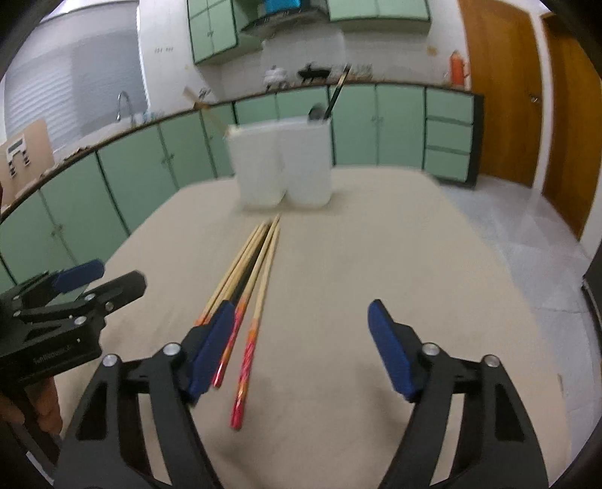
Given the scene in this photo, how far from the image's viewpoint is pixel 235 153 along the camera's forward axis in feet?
0.998

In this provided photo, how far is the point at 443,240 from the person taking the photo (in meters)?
0.234

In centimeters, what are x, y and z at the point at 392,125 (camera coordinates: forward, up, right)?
(145.7, 89.5, 67.1)

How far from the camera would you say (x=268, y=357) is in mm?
154

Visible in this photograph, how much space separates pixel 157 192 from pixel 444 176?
212.9 centimetres

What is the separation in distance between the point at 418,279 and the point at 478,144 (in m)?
1.749

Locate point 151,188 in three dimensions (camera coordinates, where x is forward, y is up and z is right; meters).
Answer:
(1.297, 0.392, -1.027)

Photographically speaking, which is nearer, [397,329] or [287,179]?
[397,329]

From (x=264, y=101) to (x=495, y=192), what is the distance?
84.49 inches

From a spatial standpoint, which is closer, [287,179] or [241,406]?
[241,406]

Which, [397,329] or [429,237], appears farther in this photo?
[429,237]

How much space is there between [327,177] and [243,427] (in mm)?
308

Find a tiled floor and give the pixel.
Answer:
(527, 225)

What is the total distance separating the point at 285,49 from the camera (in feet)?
5.753

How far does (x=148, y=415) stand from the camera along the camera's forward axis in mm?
110

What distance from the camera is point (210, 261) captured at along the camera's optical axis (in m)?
0.257

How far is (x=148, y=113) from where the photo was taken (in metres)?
1.504

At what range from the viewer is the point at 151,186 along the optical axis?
1299 mm
